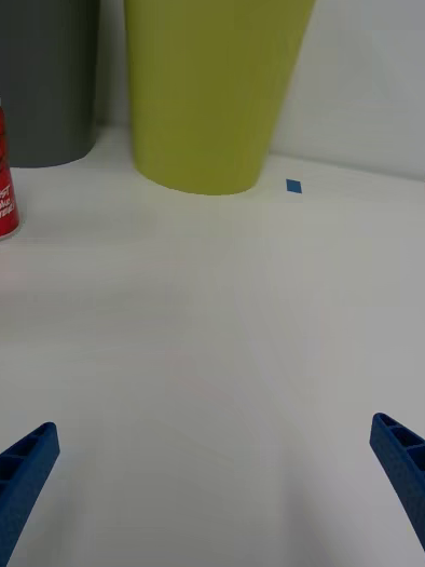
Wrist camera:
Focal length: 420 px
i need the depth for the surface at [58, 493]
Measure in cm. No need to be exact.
20
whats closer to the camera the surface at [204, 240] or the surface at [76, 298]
surface at [76, 298]
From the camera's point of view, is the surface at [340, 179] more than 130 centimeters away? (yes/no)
No
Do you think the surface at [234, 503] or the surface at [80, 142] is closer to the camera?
surface at [234, 503]
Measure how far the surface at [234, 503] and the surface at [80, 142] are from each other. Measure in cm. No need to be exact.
44
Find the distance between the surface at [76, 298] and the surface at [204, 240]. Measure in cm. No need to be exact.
14
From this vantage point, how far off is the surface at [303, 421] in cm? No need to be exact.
25
